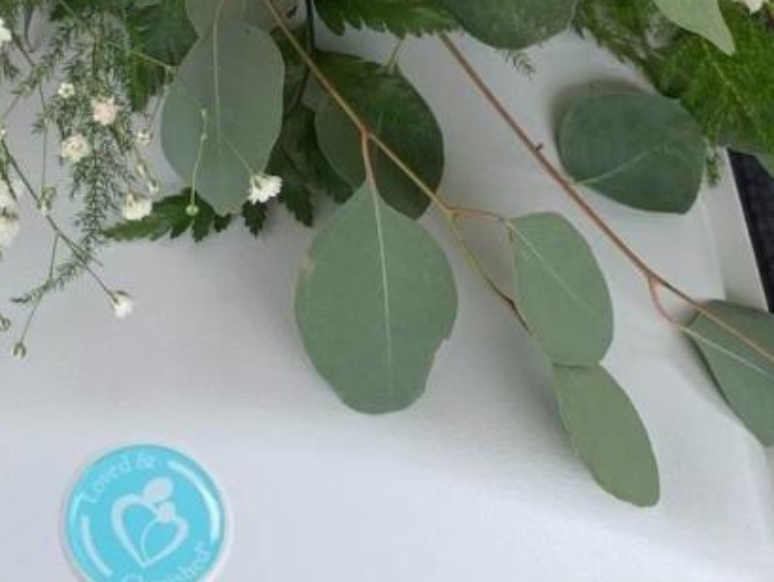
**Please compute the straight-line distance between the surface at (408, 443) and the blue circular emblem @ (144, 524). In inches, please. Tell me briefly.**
Approximately 2.6 inches.

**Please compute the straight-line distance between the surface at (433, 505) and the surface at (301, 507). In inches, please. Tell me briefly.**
Approximately 1.2 inches.

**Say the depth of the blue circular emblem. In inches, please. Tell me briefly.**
Around 24.3 inches.

